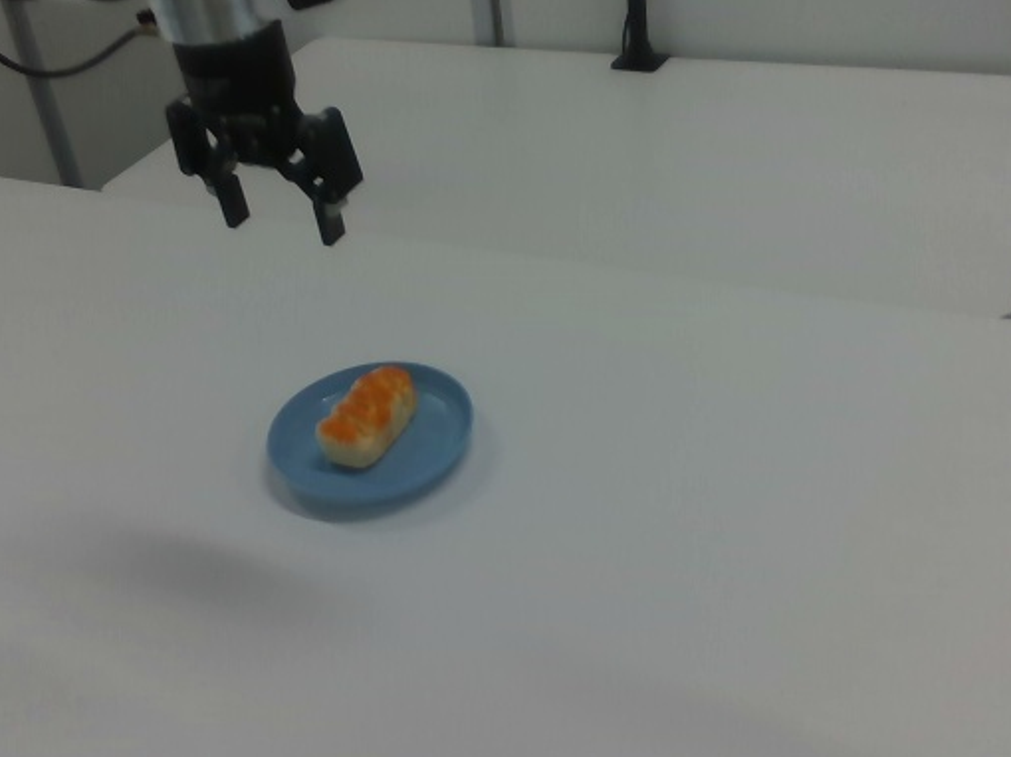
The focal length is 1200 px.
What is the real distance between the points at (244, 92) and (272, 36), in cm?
4.1
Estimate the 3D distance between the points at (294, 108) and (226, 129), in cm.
5.5
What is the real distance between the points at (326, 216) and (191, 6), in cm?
17.9
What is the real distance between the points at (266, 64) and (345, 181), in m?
0.097
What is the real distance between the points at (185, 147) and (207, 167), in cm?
2.2
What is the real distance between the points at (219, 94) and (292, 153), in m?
0.074
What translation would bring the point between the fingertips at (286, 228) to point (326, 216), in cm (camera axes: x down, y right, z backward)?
-0.6, 3.5, 4.2
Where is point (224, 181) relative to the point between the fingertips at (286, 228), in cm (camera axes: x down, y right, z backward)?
-3.6, -4.6, 0.2
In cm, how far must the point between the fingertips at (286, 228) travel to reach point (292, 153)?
7.5
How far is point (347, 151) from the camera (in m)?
0.842
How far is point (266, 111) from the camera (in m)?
0.831
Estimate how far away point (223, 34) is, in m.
0.777
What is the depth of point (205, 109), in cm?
82.1
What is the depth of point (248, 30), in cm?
79.6
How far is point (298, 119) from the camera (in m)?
0.832
